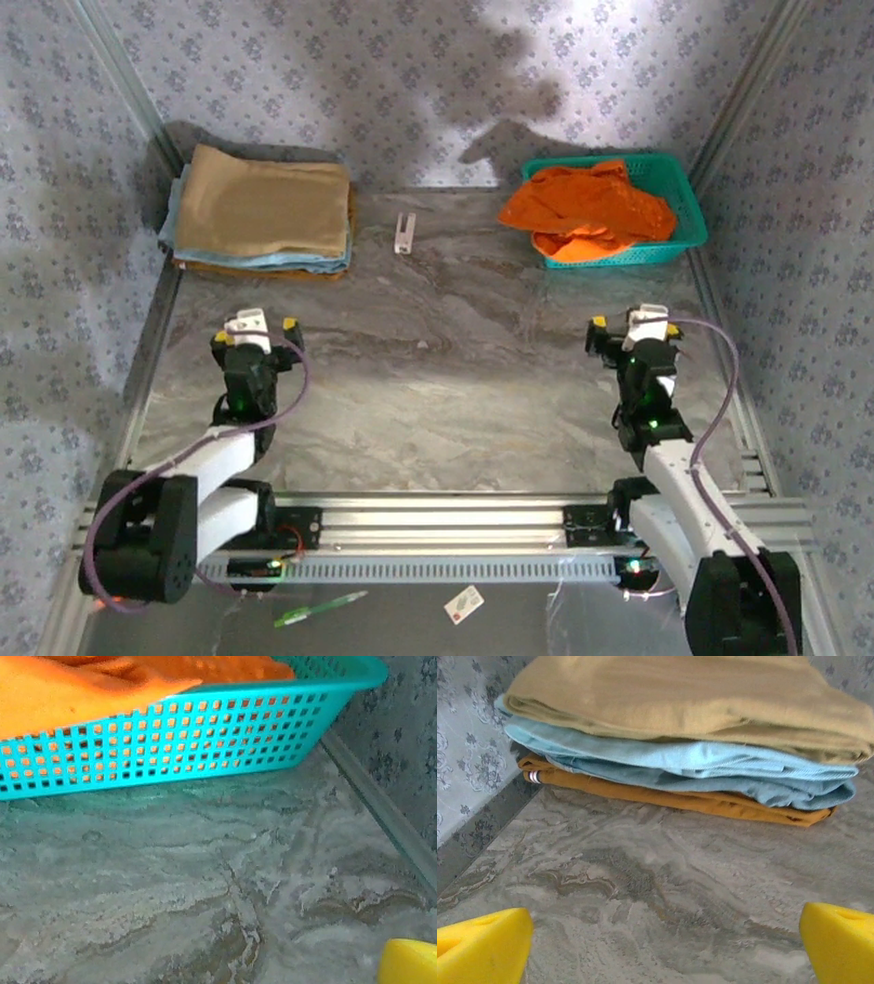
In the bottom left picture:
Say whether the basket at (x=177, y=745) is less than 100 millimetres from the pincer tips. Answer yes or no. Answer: No.
